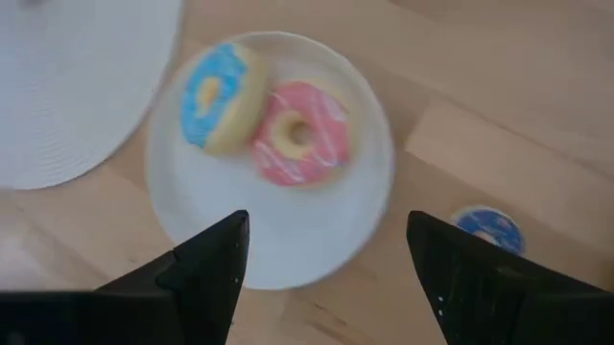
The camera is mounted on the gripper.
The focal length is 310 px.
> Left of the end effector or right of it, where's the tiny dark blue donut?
Confirmed: right.
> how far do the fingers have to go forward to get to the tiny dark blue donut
8.3 cm forward.
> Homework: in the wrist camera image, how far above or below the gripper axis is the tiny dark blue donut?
Target offset 5.2 cm down.
